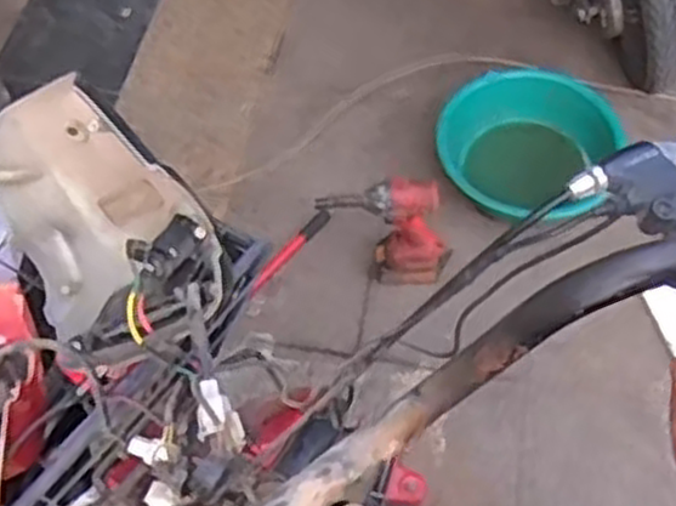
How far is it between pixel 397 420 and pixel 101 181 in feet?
0.950

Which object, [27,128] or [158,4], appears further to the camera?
[158,4]

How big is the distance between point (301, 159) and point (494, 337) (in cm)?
141.1

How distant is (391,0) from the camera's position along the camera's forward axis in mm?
2028

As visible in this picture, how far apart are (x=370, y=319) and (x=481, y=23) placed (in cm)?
73.7

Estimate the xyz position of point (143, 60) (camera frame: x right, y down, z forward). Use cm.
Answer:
(-41.3, -41.2, 195.2)

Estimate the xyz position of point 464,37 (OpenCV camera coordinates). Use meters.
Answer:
(0.279, -0.477, 1.982)

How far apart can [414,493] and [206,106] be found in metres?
0.898

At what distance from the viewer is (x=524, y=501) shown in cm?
146.2

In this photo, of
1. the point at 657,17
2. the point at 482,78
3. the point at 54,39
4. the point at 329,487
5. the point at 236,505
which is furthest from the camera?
the point at 54,39

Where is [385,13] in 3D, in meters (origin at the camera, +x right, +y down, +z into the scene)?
(0.106, -0.536, 2.019)

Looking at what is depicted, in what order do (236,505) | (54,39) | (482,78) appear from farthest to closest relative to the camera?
1. (54,39)
2. (482,78)
3. (236,505)

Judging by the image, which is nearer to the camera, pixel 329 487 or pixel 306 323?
pixel 329 487

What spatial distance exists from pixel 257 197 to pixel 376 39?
1.592 feet

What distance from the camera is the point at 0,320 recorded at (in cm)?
64.8

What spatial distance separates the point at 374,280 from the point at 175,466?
1.111m

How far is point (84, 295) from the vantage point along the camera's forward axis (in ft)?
2.219

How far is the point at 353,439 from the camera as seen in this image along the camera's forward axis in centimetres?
51.1

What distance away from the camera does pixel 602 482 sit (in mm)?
1471

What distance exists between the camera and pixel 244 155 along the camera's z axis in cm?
182.9

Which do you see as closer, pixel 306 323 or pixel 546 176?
pixel 306 323

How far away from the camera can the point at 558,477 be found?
147.2cm

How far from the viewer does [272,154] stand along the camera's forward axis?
1838 millimetres
